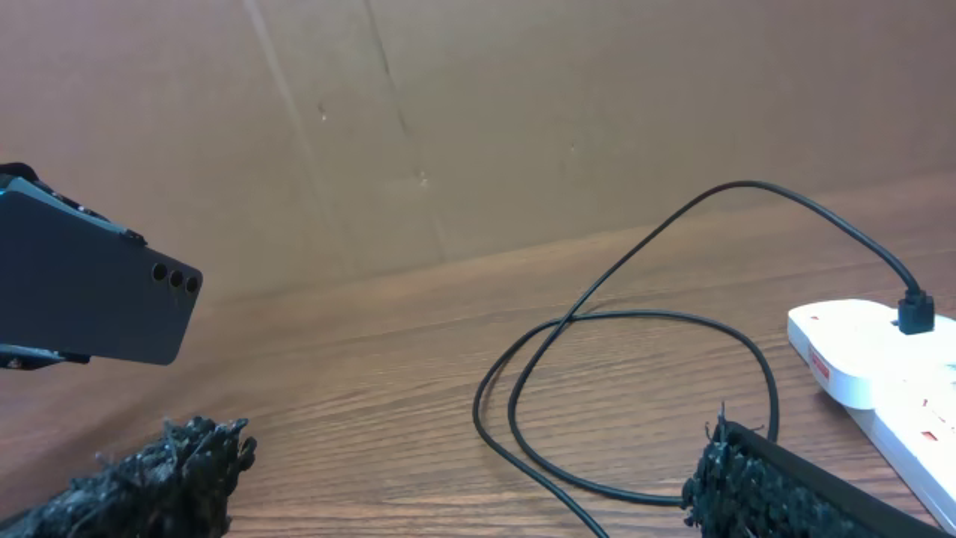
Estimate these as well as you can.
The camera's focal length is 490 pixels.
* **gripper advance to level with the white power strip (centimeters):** 14.0
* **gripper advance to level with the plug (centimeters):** 15.3
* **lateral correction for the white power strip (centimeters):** right: 21.9
